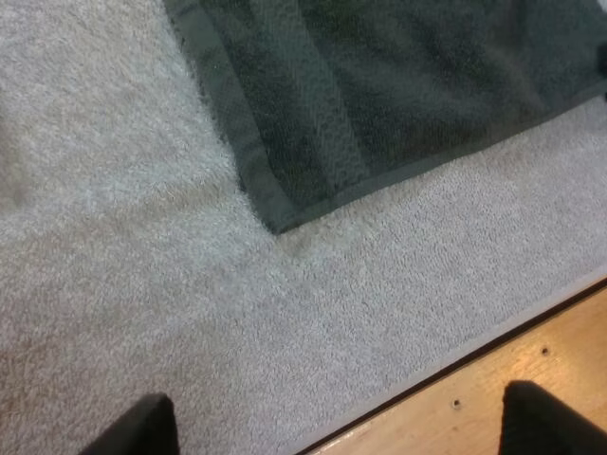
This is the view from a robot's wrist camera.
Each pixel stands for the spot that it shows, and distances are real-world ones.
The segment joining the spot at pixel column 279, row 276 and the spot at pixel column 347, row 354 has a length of 5.7 centimetres.
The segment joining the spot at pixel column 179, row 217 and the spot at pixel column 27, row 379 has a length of 10.3 centimetres.
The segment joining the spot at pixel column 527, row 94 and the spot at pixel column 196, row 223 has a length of 21.9 centimetres.
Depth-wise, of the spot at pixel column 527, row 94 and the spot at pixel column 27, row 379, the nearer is the spot at pixel column 27, row 379.
